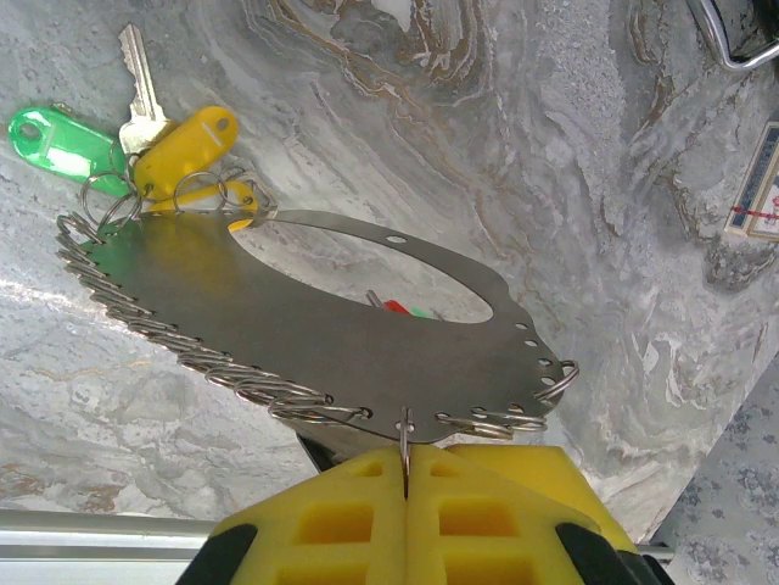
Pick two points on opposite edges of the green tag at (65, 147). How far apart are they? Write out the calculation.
Physical size ≈ 2.2 cm
Edges: (54, 172), (79, 119)
Apparent size = √((79 − 54)² + (172 − 119)²) = 59 px
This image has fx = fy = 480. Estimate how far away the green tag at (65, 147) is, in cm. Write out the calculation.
Depth = focal length × physical size ÷ apparent size = 480 × 2.2 ÷ 59 = 17.9 cm
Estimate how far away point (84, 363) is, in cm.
21.3
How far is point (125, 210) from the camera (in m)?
0.20
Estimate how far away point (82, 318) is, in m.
0.21
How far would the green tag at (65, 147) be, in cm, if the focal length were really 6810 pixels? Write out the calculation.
Depth = focal length × physical size ÷ apparent size = 6810 × 2.2 ÷ 59 = 253.9 cm
